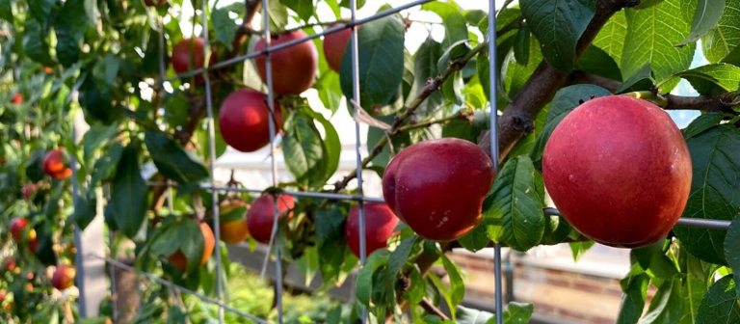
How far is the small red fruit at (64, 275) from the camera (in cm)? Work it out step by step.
Edge pixels: (62, 264), (62, 290)
Physical size ≈ 6.5 cm
Size in the image = 290 - 264 = 26 px
Focal length ≈ 630 px
Depth = focal length * physical size / size in the image = 630 * 6.5 / 26 = 157.5 cm
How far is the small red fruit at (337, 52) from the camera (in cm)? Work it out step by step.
Edge pixels: (348, 28), (333, 71)
Physical size ≈ 5.2 cm
Size in the image = sqrt((348 - 333)^2 + (71 - 28)^2) = 46 px
Depth = focal length * physical size / size in the image = 630 * 5.2 / 46 = 71.2 cm
